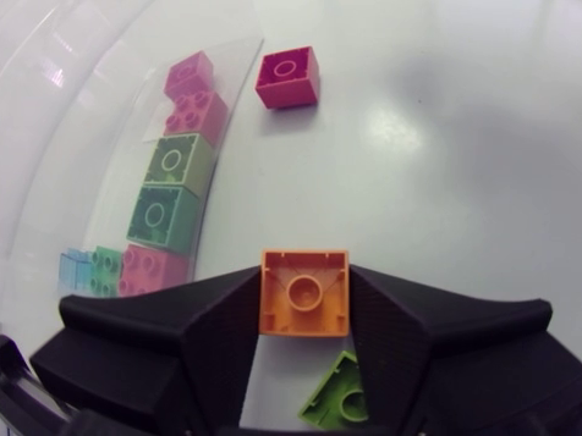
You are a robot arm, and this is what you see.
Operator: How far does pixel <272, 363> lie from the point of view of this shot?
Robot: 113 mm
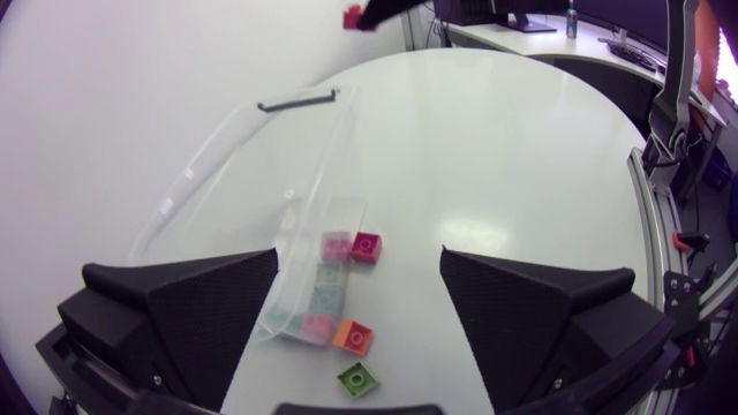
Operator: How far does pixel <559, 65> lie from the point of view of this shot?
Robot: 750 mm
